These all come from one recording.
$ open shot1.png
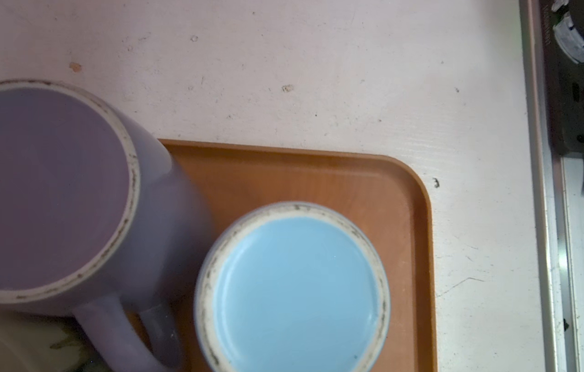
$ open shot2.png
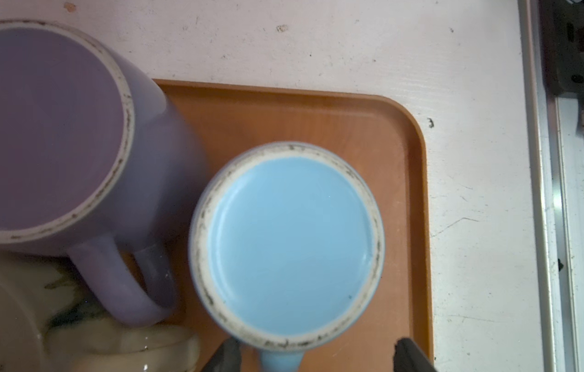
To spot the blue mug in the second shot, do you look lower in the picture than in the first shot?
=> No.
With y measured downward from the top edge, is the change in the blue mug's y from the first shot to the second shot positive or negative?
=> Negative.
